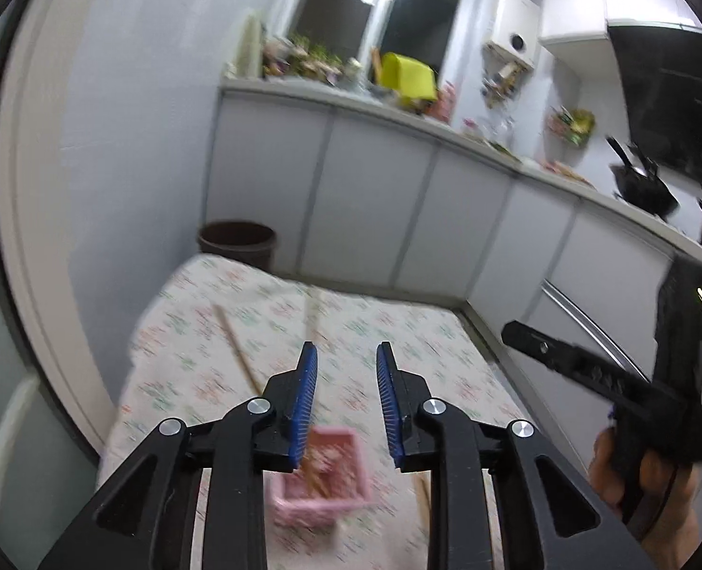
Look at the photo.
| the surface at 123,398/the surface at 269,406 closer to camera | The surface at 269,406. |
| distance from camera to the surface at 445,238 | 116.3cm. |
| deeper object, the surface at 454,266 vs the surface at 217,146 | The surface at 454,266. |
| camera range to the surface at 308,55 | 116.4cm. |
| the surface at 123,398 to the surface at 269,406 straight line | 31.1cm. |
| est. distance the surface at 217,146 to the surface at 461,271 | 112.0cm. |
| depth at the surface at 461,271 | 125.8cm. |
